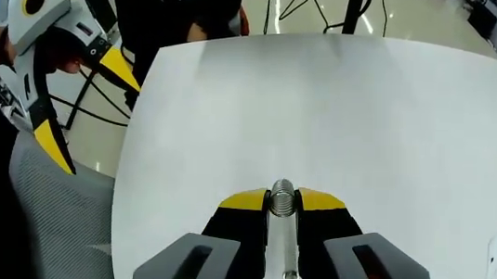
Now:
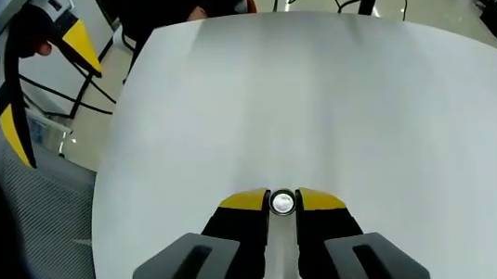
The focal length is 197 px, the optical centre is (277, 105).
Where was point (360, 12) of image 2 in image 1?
[344, 32]
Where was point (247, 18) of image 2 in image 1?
[244, 40]
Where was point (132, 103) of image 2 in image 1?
[144, 116]
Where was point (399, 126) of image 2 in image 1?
[376, 130]
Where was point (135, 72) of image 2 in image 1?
[145, 88]
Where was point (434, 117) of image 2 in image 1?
[409, 120]
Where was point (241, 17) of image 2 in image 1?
[239, 39]
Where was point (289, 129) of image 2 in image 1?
[284, 135]
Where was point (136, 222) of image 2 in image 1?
[153, 220]
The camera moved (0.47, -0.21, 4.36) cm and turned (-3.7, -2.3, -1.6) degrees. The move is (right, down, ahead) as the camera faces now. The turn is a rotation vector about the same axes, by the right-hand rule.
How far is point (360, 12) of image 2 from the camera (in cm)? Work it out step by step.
Match in image 1: (344, 32)
Lens distortion: too large to triangulate
Depth ≈ 41.0 cm
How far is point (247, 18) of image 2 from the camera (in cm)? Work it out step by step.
Match in image 1: (244, 40)
Lens distortion: too large to triangulate
Depth ≈ 28.1 cm
